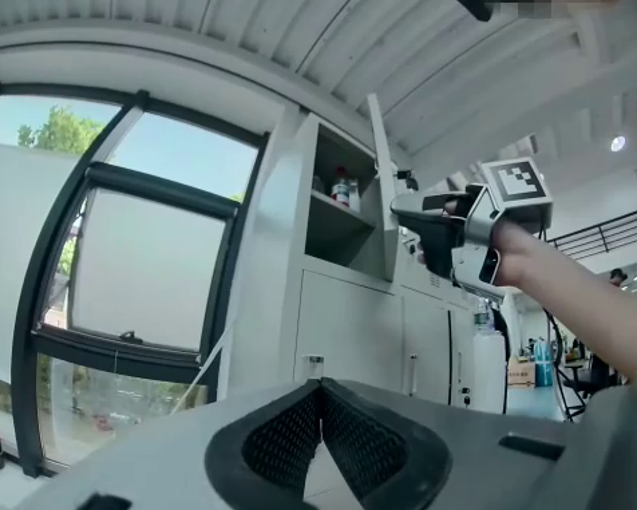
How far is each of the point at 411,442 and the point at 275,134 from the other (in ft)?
4.463

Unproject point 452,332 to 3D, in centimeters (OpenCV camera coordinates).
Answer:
(47.7, 26.2, 60.6)

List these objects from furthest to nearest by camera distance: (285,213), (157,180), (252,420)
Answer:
(157,180) → (285,213) → (252,420)

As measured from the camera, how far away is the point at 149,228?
2.830 ft

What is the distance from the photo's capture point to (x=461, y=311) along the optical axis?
692 millimetres

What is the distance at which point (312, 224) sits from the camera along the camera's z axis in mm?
620

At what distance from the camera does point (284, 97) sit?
1.193m

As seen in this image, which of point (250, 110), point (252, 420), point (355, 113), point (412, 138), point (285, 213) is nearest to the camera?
point (252, 420)

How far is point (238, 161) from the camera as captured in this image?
49.01 inches

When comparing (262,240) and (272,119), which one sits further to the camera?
(272,119)

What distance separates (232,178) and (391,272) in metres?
1.124

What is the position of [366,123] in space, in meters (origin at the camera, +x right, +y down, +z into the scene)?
(0.375, -1.045, 1.471)

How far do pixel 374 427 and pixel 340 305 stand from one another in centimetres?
31.7

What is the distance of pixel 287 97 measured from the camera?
1.195 metres

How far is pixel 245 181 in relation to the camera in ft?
3.982

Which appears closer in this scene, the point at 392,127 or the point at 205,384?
the point at 205,384

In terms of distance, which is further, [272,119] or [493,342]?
[272,119]

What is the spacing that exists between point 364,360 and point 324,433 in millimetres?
312

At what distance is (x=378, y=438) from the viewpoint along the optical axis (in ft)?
0.186

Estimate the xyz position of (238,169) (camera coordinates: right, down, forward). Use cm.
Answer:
(-50.6, -56.2, 122.3)

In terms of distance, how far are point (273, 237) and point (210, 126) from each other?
126.8 centimetres

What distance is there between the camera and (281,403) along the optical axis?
0.245ft

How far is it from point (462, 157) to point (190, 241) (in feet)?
6.576
